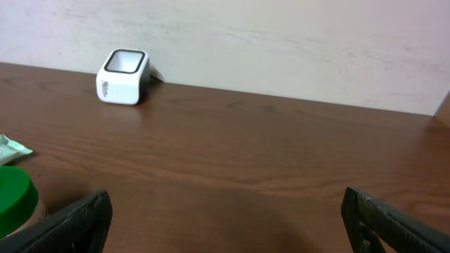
Prompt: Am I, at my fingertips, closer than 50 cm to the pale packet?
A. Yes
B. No
Response: A. Yes

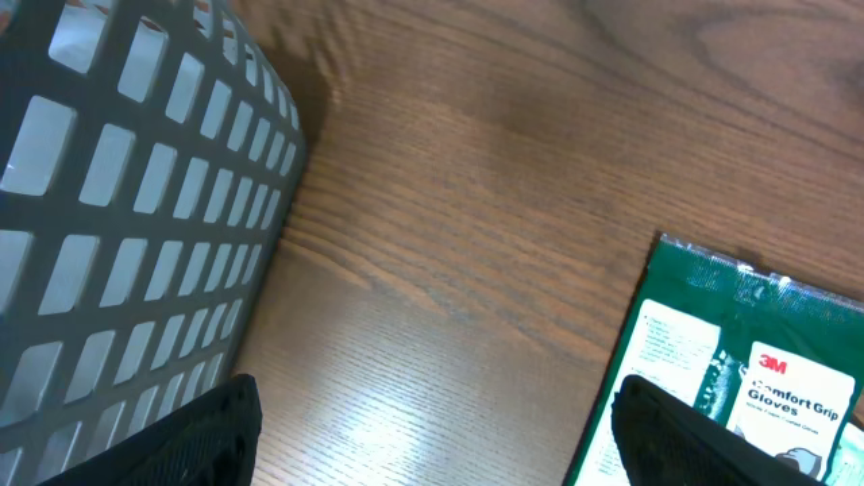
Prompt: Am I, at my fingertips, closer than 20 cm to the grey slotted basket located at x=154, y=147?
A. No
B. Yes
Response: B. Yes

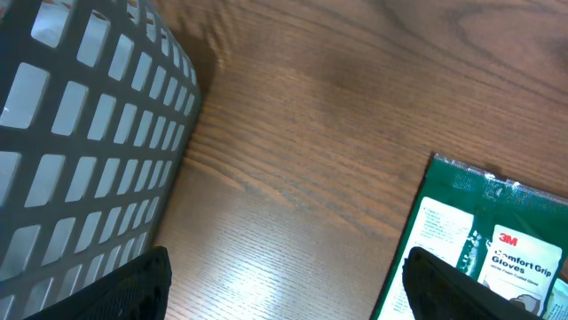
Prompt: Am I, at my fingertips, closer than 20 cm to the grey slotted basket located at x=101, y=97?
A. No
B. Yes
Response: B. Yes

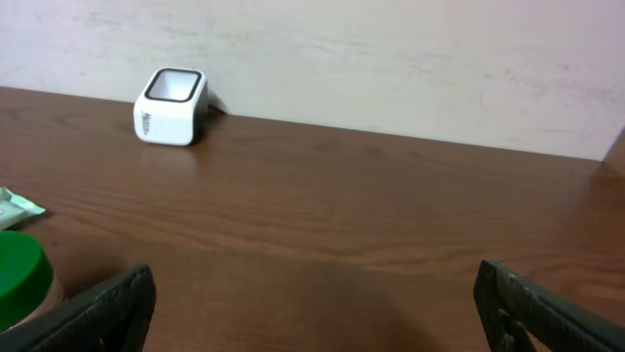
Prompt: Am I, at my fingertips, closer than 50 cm to the pale packet?
A. Yes
B. No
Response: A. Yes

